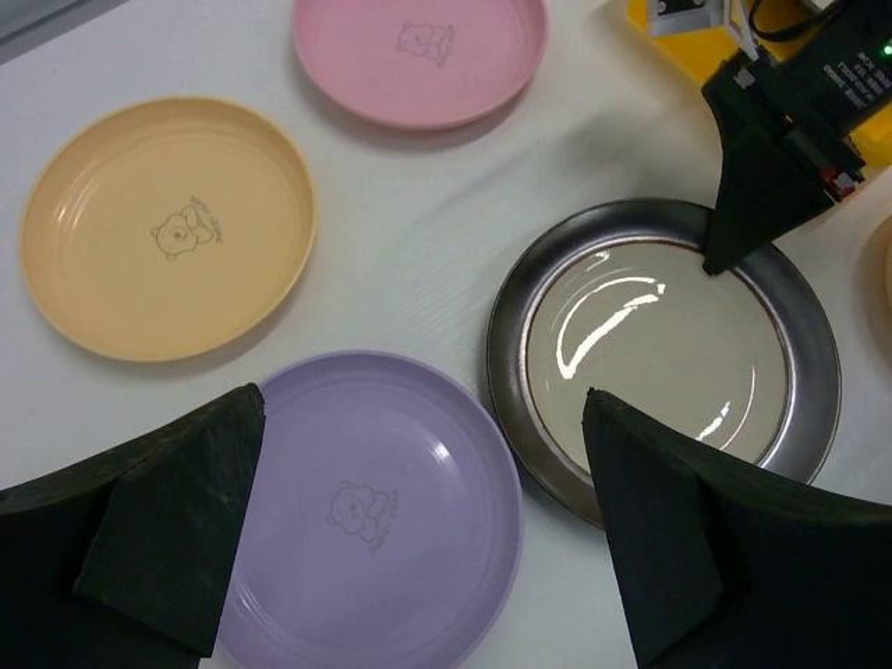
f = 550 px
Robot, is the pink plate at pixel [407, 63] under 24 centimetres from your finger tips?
No.
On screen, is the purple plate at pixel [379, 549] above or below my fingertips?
Below.
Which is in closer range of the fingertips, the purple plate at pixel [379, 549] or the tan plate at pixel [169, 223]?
The purple plate.
